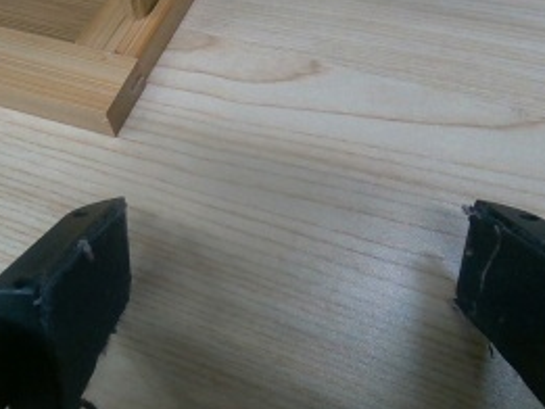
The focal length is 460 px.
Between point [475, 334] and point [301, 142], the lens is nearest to point [475, 334].
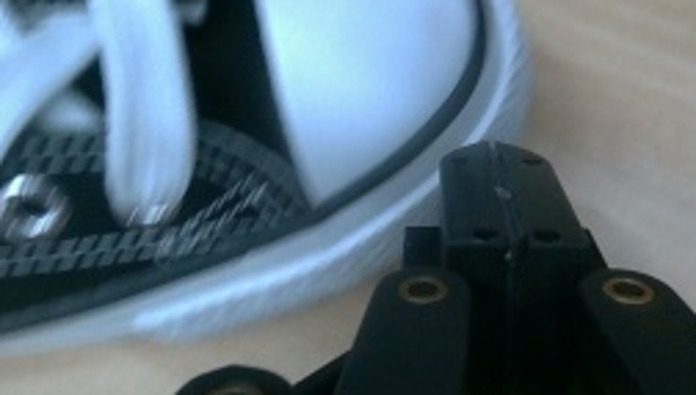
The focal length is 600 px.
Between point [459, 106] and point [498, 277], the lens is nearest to point [498, 277].
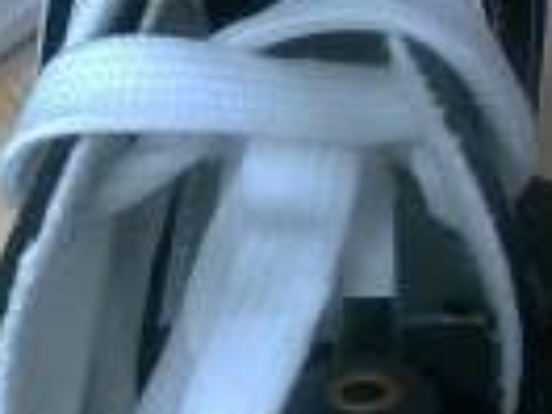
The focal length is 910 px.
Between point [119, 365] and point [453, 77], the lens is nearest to point [453, 77].
